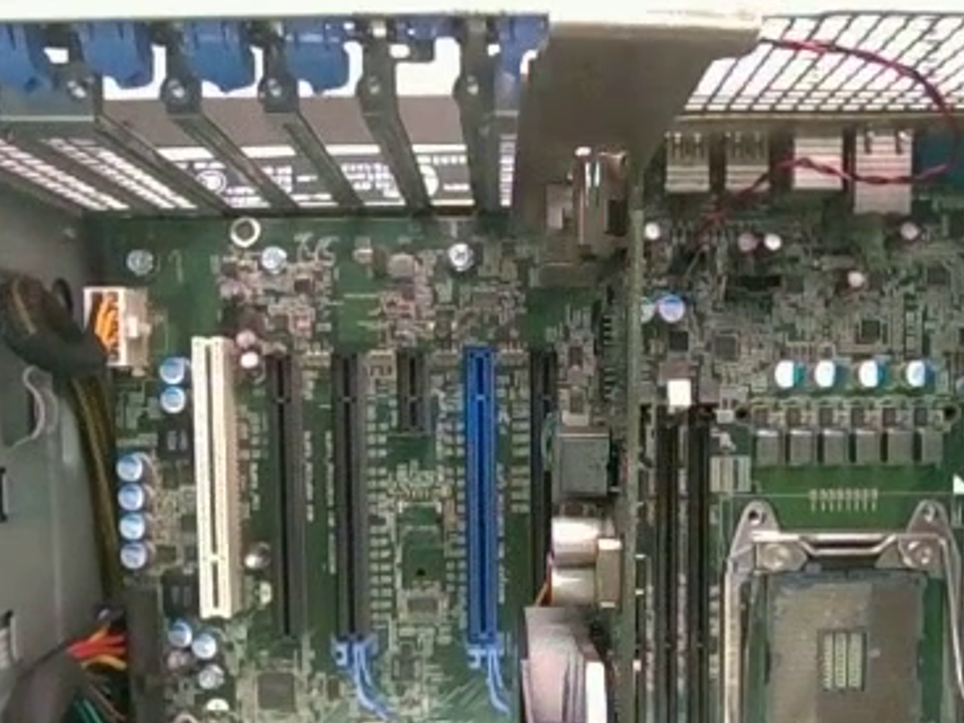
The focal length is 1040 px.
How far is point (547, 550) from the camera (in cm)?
32.9
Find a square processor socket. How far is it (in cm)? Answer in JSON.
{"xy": [839, 637], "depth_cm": 33.2}
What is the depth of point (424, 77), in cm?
21.4
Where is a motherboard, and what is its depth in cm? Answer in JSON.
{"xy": [382, 456], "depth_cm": 32.8}
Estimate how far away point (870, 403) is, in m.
0.327
